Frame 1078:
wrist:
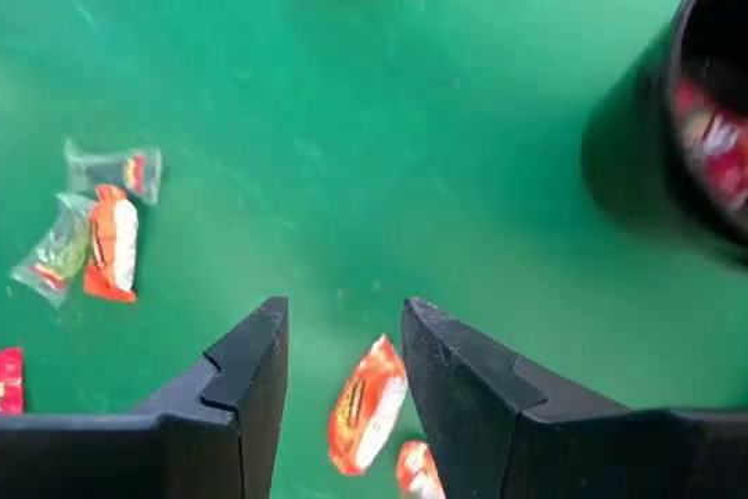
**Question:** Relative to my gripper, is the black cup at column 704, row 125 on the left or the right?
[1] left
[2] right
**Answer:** [2] right

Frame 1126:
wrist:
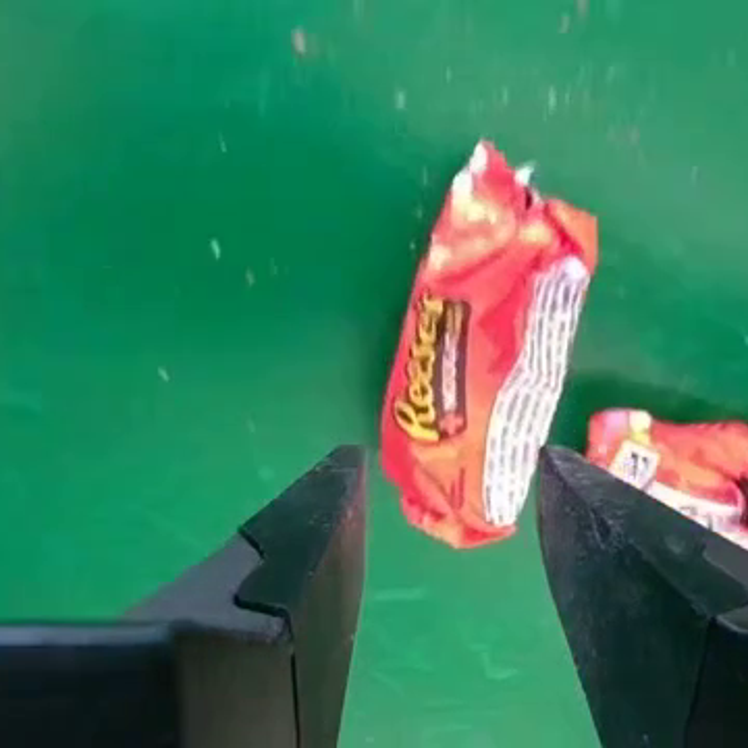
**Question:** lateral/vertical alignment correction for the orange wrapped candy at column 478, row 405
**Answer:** Right 0.4 cm, up 0.2 cm.

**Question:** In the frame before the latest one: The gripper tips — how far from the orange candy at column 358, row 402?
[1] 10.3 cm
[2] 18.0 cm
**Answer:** [2] 18.0 cm

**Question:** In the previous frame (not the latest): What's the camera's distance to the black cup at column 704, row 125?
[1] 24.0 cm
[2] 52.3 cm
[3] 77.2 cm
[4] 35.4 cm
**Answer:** [1] 24.0 cm

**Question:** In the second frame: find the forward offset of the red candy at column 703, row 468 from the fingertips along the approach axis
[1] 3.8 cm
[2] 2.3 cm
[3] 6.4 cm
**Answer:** [1] 3.8 cm

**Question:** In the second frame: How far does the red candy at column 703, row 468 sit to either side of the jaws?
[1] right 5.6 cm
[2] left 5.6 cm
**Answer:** [1] right 5.6 cm

